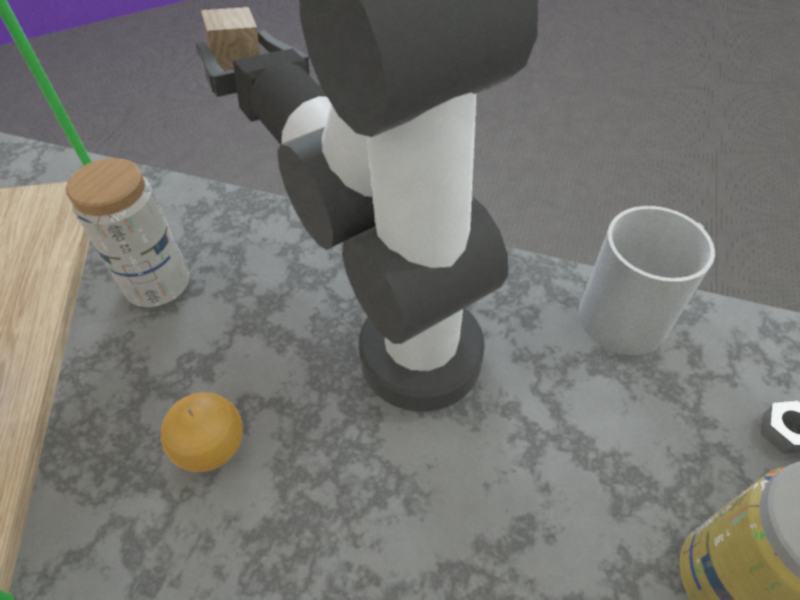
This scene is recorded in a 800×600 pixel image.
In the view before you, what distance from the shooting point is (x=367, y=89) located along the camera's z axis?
30.4cm

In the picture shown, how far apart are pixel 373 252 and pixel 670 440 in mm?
322

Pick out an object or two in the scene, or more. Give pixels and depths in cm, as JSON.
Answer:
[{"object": "cube", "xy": [230, 35], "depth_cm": 60.3}, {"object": "mug", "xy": [635, 296], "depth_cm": 51.6}]

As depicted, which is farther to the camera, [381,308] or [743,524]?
[381,308]

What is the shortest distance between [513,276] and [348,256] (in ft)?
0.802

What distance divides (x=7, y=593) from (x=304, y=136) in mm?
414

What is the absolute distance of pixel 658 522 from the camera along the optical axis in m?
0.482

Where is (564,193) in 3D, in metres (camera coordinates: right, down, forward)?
(0.579, -0.375, 2.076)

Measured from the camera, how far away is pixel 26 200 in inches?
27.53

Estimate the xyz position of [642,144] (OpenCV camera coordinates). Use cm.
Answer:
(92.0, -59.0, 223.8)

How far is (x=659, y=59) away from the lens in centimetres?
259.7

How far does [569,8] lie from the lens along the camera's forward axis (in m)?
2.885

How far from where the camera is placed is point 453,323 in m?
0.493

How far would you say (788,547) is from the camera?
0.335 meters

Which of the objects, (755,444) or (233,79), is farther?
(233,79)

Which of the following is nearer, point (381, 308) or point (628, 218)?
point (381, 308)

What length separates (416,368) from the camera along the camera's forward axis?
0.529 m

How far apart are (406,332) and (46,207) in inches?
20.13
